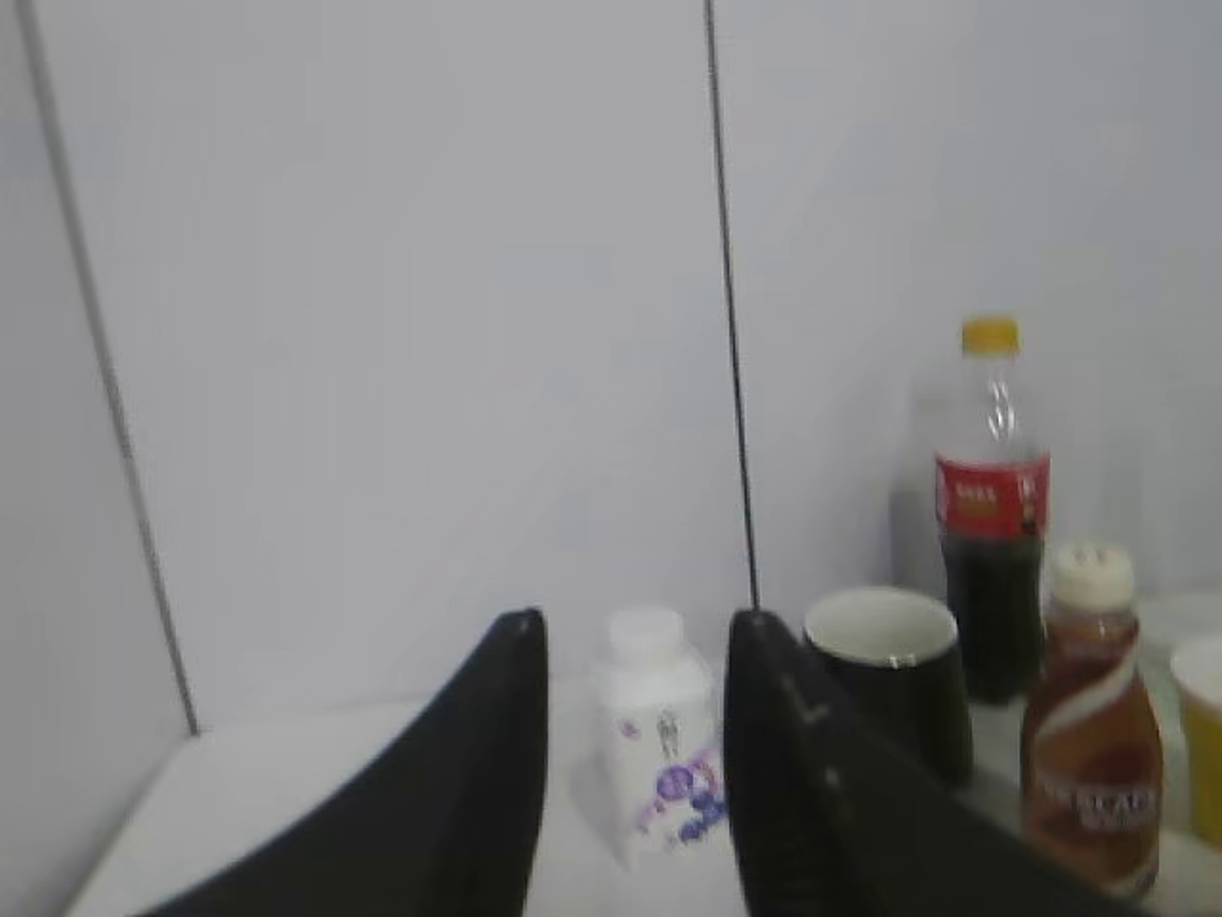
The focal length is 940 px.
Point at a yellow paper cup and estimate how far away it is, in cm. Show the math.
Pixel: (1194, 663)
Edges: (1196, 642), (1196, 831)
Span in pixels = 831 − 642 = 189 px
Physical span ≈ 8.9 cm
Distance = focal length × physical span / span in pixels = 940 × 8.9 / 189 = 44.3 cm
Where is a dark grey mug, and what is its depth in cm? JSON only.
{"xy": [884, 640], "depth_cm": 53.5}
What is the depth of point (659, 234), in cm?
59.7
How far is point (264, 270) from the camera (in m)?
0.583
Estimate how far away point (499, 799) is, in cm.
8.6
